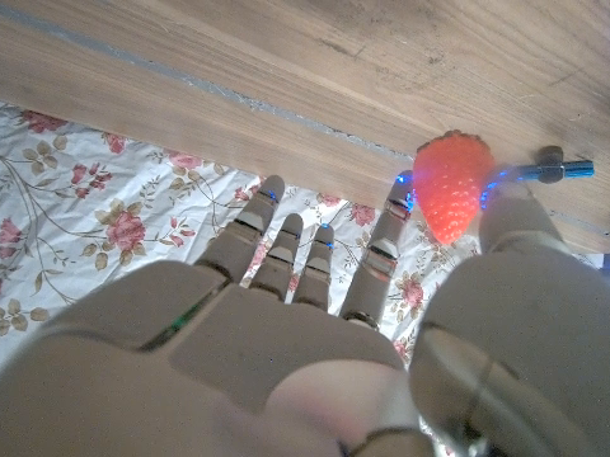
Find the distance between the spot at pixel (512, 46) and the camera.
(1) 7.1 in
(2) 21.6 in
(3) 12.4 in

(1) 7.1 in

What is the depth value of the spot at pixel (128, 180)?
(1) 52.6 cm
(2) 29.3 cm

(1) 52.6 cm

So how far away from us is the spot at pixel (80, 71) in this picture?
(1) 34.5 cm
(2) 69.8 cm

(1) 34.5 cm

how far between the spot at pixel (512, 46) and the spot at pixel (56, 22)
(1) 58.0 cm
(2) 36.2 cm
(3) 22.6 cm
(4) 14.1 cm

(2) 36.2 cm

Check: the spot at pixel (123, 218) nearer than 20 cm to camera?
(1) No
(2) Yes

(1) No

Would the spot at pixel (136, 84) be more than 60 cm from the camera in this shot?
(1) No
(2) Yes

(1) No

